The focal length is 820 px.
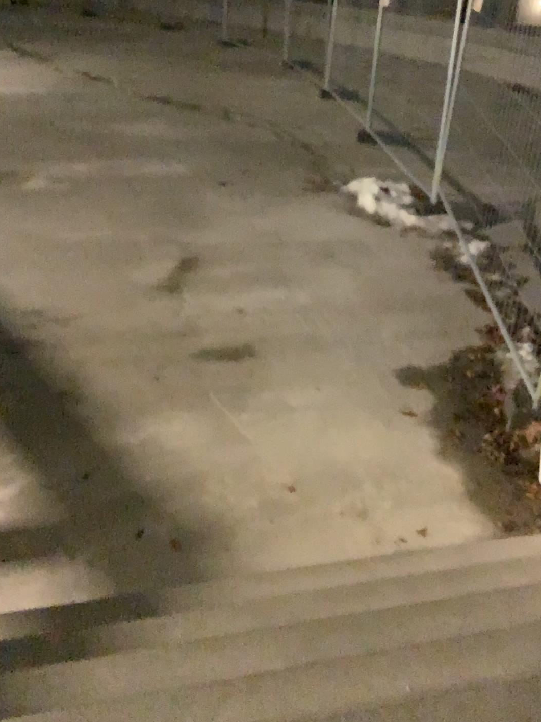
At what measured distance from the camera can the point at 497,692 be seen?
1763mm

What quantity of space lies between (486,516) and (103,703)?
6.95 ft

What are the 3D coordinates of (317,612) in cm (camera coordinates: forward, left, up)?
(253, -14, -75)

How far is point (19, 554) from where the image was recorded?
3.23 metres

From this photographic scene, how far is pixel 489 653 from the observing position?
6.68 ft

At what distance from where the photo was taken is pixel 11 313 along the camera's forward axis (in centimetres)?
500

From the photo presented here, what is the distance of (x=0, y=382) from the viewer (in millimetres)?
4300

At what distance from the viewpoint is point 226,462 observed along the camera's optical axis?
3878 mm

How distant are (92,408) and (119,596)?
4.84ft

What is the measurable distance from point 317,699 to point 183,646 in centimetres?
58

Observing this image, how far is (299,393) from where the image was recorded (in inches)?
176

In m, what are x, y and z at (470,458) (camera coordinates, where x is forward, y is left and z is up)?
(4.00, -0.97, -0.47)

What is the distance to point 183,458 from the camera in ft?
12.7

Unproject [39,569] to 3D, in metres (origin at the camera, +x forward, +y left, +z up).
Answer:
(3.15, 0.87, -0.78)

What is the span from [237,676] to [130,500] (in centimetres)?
163

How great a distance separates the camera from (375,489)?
12.3 feet
